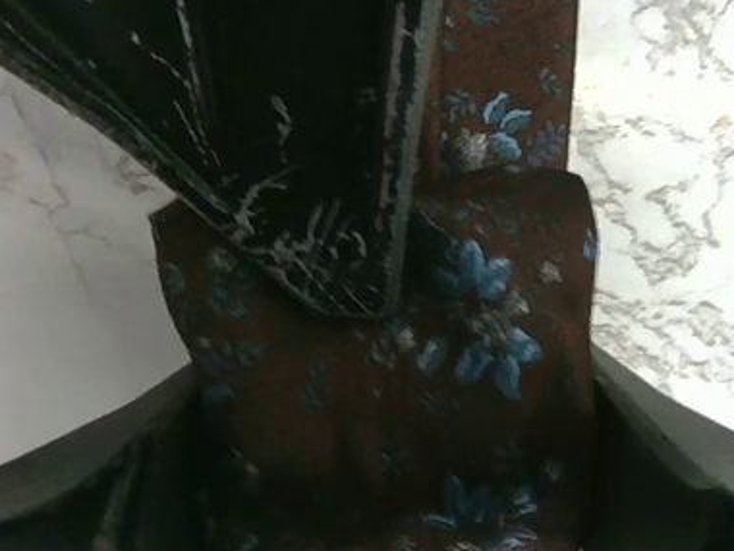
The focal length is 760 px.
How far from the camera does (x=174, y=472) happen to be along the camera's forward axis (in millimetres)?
104

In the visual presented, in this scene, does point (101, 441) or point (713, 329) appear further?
point (713, 329)

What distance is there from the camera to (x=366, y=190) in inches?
3.64

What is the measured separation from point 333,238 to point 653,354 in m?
0.093

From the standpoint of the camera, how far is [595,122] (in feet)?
0.508

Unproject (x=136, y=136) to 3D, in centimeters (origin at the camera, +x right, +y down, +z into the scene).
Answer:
(-2.6, -1.6, 8.8)

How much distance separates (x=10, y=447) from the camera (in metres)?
0.167

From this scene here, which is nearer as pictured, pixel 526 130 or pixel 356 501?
pixel 356 501

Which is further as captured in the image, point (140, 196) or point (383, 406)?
point (140, 196)

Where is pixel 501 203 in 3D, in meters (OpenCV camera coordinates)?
(0.021, -0.011, 0.120)

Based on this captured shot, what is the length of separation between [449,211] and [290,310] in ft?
0.093

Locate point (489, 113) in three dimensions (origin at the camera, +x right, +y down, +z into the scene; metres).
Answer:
(0.023, -0.030, 0.138)

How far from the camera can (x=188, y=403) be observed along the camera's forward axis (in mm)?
112

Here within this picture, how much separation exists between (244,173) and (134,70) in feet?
0.055

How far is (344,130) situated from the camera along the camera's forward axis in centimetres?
8.6

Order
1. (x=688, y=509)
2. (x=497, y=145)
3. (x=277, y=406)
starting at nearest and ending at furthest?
(x=688, y=509) < (x=277, y=406) < (x=497, y=145)

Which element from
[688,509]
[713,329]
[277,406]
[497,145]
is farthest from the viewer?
[713,329]

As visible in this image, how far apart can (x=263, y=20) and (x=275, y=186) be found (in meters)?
0.022

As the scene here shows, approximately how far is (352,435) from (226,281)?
29 millimetres

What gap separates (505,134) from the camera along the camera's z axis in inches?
5.46

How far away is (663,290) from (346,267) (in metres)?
0.087

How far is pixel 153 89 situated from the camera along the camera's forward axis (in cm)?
8.4

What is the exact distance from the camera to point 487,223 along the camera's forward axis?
0.384 feet
